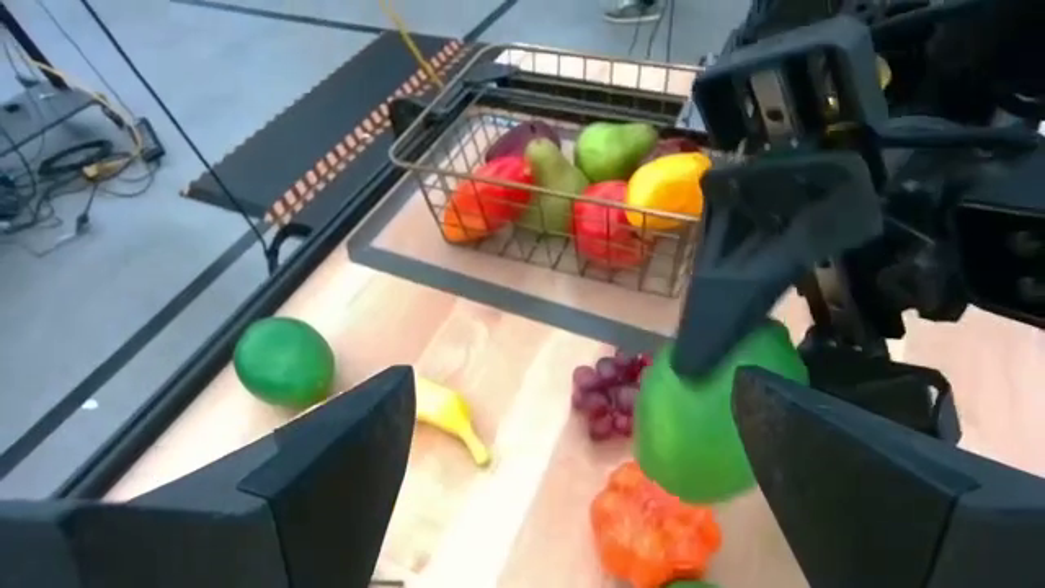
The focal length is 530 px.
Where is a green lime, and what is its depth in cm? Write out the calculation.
Location: (284, 353)
Edges: (234, 362), (333, 362)
Size in pixels = 333 - 234 = 99 px
Physical size ~ 7.3 cm
Depth = focal length * physical size / size in pixels = 530 * 7.3 / 99 = 39.1 cm
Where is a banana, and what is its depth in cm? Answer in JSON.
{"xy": [444, 410], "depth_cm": 39.7}
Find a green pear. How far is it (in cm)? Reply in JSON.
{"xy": [614, 146], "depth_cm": 52.3}
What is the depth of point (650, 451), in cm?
17.4
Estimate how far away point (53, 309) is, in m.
1.705
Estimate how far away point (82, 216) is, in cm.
200.0
